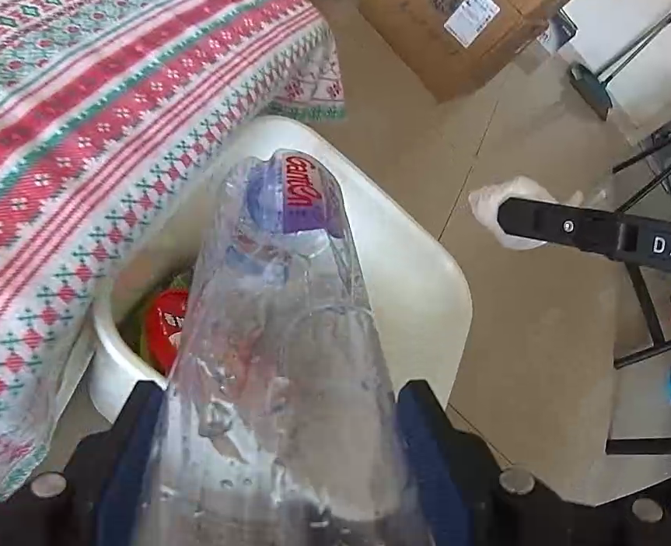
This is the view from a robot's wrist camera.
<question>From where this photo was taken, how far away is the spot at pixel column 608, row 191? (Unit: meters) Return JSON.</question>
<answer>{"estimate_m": 1.64}</answer>
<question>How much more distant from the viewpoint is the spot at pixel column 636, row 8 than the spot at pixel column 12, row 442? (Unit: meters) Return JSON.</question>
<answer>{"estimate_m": 1.73}</answer>
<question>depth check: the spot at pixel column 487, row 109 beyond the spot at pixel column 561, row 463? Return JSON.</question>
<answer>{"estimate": true}</answer>
